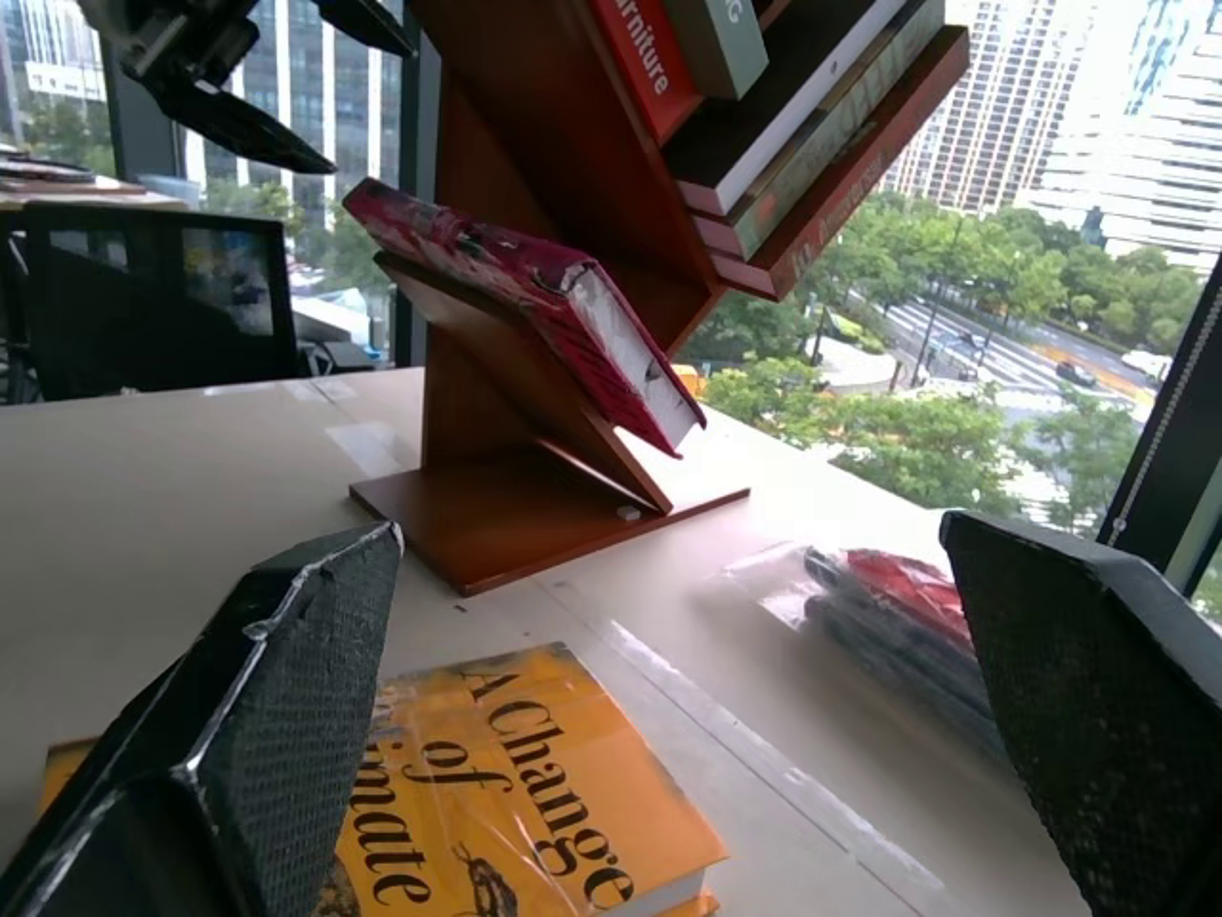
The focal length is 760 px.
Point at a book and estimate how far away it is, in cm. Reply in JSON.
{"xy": [526, 285], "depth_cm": 34.6}
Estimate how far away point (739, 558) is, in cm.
50.8
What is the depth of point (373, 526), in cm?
9.1
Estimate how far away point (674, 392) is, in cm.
39.6
